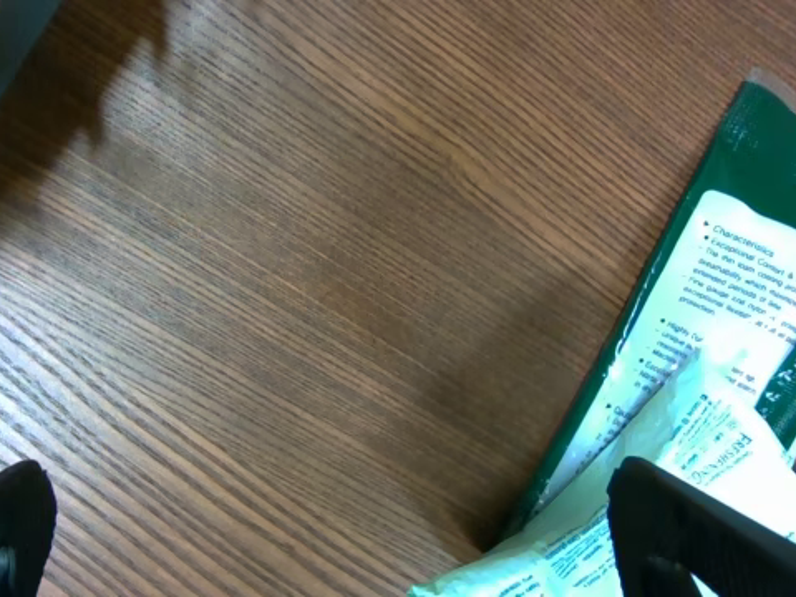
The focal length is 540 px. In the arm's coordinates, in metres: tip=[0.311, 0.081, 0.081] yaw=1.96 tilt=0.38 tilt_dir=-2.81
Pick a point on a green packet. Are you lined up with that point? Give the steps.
Green packet: at (752, 281)
Going straight down, the gripper lands at: (326, 376)
Offset right in the image ≈ 0.140 m
Offset up in the image ≈ 0.035 m
Image right, in the arm's axes = (cos(yaw), sin(yaw)) = (cos(1.96), sin(1.96)) = (-0.379, 0.925)
Image up, in the arm's axes = (-sin(yaw), cos(yaw)) = (-0.925, -0.379)
Move = offset right · image right + offset up · image up = 0.140 · (-0.379, 0.925) + 0.035 · (-0.925, -0.379) = (-0.085, 0.116) m
Goal = tip + move = (0.311, 0.081) + (-0.085, 0.116) = (0.226, 0.197) m
Length of the move = √((-0.085)² + 0.116²) = 0.144 m
Lined up (within 0.02 m)? 0.144 ≥ 0.02, so no
